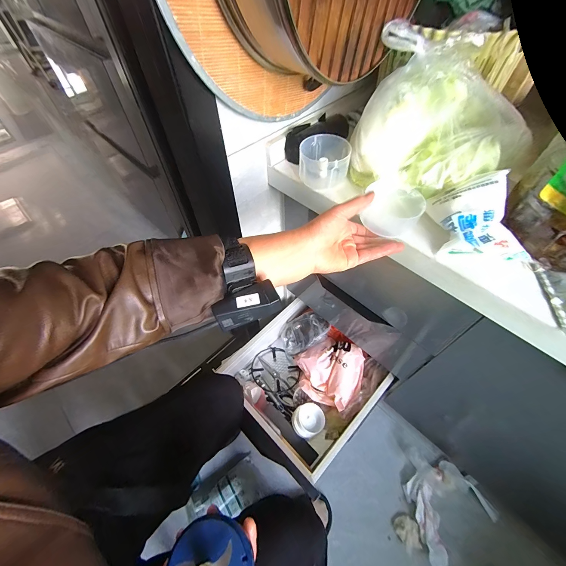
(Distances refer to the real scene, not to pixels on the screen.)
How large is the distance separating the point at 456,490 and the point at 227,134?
3.629ft

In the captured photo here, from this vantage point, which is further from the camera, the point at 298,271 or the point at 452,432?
the point at 452,432

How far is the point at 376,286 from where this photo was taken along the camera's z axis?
1026 mm

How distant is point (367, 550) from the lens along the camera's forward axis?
0.77m

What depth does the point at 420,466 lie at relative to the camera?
84.7 centimetres

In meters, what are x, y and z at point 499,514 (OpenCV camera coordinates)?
(0.629, 0.675, 0.806)

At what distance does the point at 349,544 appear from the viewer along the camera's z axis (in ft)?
2.56

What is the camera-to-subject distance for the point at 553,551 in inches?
29.17

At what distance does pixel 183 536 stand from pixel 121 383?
2.920ft

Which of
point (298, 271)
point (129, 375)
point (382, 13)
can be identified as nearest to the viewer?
point (298, 271)

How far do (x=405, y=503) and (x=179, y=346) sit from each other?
91.5 centimetres

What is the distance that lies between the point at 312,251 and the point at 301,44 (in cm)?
22.9

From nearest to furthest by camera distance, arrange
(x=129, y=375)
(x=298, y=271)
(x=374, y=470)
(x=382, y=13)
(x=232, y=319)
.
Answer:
1. (x=232, y=319)
2. (x=298, y=271)
3. (x=382, y=13)
4. (x=374, y=470)
5. (x=129, y=375)

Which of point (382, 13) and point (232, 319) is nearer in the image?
point (232, 319)

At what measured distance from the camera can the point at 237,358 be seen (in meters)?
0.84

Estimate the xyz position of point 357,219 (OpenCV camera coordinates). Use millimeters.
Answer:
(121, -103, 451)

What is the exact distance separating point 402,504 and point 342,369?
434 millimetres

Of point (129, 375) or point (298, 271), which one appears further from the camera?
point (129, 375)

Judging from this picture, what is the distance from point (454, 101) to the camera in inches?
16.29

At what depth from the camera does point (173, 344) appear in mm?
1098

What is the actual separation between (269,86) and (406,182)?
0.856 feet

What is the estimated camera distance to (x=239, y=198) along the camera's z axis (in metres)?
0.55

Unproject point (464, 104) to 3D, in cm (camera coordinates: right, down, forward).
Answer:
(27.1, -26.7, 41.4)
